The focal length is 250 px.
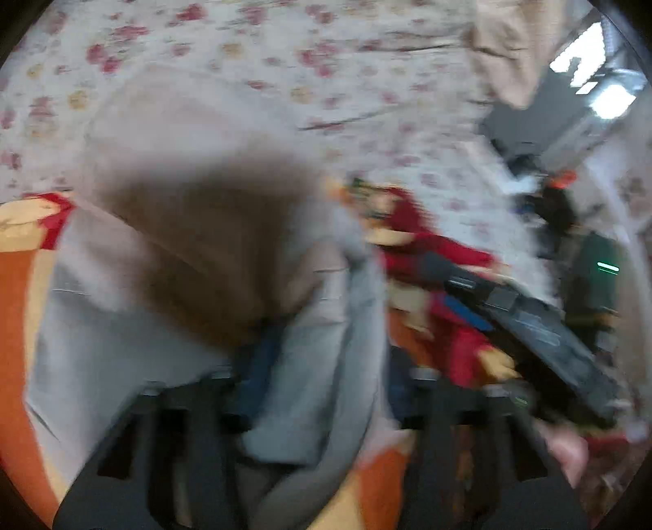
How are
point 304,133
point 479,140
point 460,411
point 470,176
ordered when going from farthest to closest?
point 479,140 > point 470,176 > point 304,133 > point 460,411

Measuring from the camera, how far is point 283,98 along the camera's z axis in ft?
0.79

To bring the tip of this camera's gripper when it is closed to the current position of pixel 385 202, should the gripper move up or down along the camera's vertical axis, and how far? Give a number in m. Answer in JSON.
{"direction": "up", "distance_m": 0.126}

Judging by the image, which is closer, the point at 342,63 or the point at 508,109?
the point at 342,63

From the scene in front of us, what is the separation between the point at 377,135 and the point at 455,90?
9.46 inches

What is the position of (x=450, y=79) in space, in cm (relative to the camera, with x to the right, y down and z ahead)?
(24.2, -35.7, 33.3)

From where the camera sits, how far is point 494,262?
28.4 centimetres

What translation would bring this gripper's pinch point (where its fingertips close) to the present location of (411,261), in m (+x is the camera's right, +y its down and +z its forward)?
(0.114, -0.043, 0.178)

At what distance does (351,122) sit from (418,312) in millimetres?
262

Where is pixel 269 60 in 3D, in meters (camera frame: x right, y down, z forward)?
(-0.061, -0.235, 0.209)

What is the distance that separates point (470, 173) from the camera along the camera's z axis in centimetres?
39.7

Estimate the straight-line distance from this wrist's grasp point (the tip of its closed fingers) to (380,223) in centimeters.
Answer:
22.7

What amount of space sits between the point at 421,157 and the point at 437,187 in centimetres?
6.6

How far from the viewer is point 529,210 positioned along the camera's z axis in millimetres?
414

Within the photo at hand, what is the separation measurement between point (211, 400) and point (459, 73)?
58.8 centimetres

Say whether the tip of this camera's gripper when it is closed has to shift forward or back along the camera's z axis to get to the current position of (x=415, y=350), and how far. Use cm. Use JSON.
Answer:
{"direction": "forward", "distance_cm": 12.9}

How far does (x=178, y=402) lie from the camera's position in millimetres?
60

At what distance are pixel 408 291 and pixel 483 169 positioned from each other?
36.6 cm

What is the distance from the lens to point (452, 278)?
0.13m

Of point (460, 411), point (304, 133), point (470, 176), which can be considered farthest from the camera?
point (470, 176)

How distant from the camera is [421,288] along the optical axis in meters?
0.31

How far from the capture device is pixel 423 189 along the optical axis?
356 mm

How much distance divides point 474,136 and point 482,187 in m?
0.24

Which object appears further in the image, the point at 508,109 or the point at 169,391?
the point at 508,109

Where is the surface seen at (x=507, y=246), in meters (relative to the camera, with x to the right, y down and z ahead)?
(0.310, -0.034, 0.339)

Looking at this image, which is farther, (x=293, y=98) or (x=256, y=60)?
(x=293, y=98)

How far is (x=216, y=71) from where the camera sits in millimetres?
186
